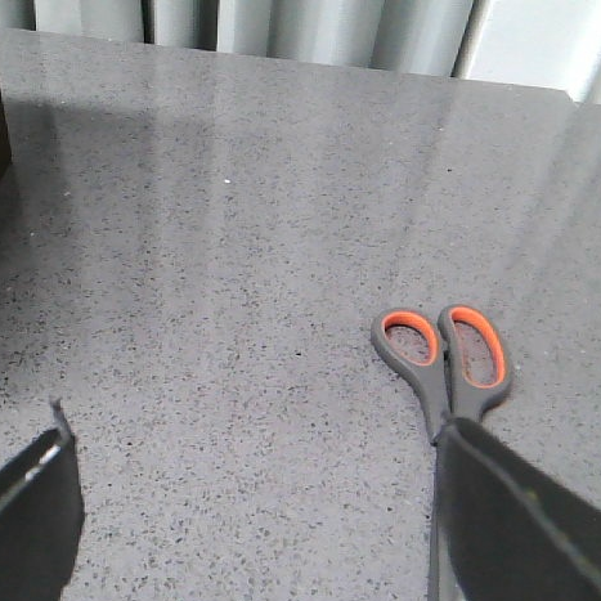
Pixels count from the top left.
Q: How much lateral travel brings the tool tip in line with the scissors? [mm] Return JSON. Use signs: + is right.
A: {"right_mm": 106}
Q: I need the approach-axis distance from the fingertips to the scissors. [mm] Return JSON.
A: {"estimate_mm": 207}
